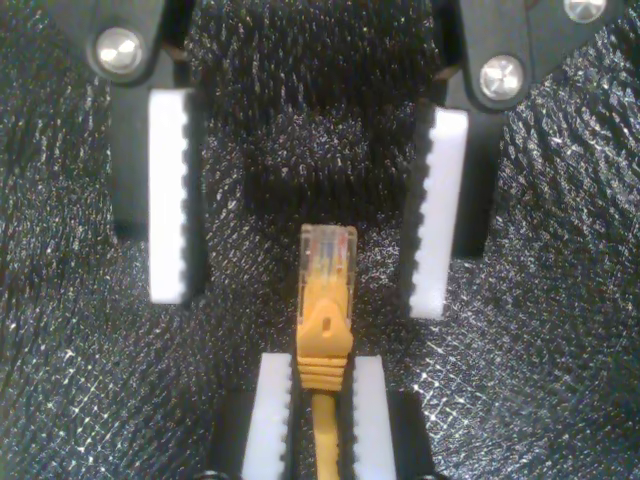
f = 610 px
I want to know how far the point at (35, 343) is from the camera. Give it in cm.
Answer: I'd say 40 cm.
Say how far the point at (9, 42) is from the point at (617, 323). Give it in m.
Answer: Somewhere around 0.44 m.
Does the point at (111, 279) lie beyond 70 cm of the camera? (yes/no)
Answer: no
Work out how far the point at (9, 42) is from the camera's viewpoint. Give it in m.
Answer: Its depth is about 0.42 m.
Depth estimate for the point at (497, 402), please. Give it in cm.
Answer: Close to 37 cm.
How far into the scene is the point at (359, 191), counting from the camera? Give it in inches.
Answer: About 15 in.
